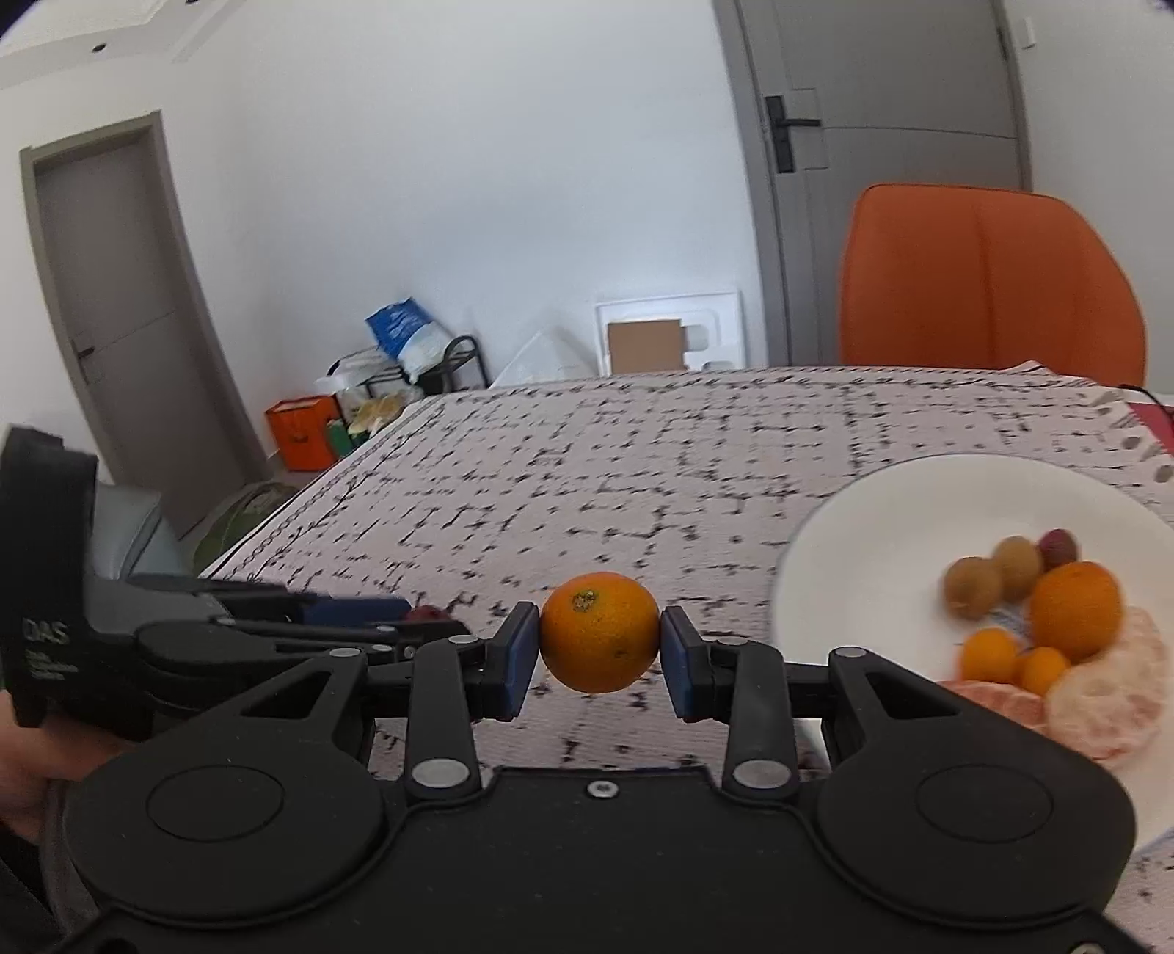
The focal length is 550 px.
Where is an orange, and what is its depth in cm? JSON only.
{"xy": [601, 621], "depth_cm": 12.3}
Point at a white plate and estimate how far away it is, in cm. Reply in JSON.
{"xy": [862, 571], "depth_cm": 20.9}
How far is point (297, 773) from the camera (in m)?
0.050
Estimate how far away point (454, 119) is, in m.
1.483
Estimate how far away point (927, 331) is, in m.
0.570
